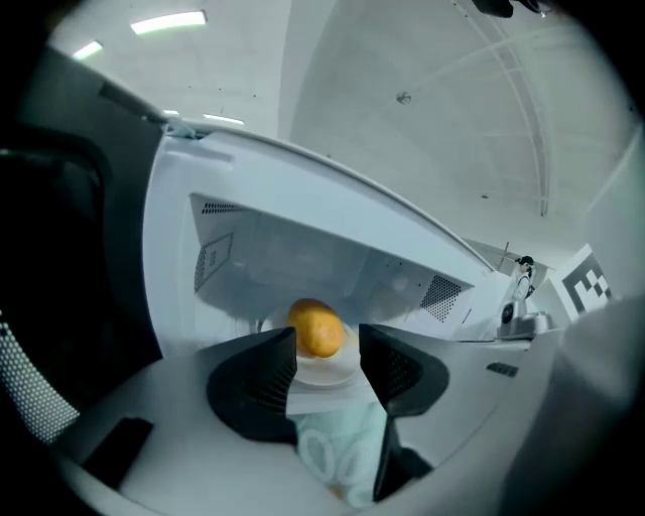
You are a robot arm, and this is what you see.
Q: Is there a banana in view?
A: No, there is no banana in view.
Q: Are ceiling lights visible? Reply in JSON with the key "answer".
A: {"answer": "yes"}
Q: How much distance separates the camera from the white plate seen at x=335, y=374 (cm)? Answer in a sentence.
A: The distance between the lens and the white plate seen at x=335, y=374 is 16.9 cm.
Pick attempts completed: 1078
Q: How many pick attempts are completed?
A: 1078 pick attempts
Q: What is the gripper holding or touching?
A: It doesn't seem to be gripping anything, though a round orange-yellow object sits just beyond its open jaws.
